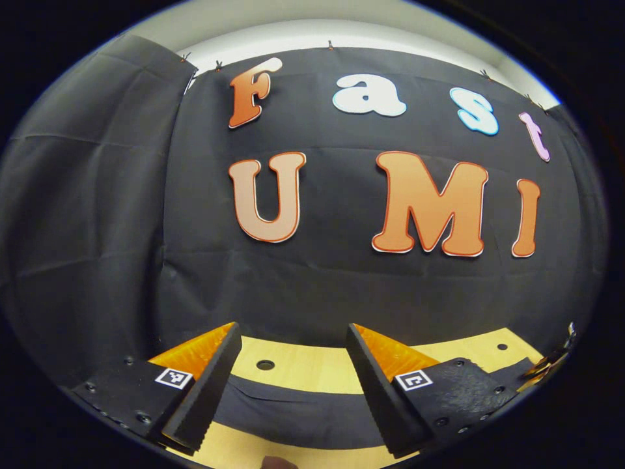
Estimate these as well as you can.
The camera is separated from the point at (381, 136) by 41.0 cm.
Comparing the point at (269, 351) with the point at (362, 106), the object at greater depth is the point at (269, 351).
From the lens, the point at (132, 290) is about 40.8 cm away.
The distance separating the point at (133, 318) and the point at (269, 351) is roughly 42.4 cm.
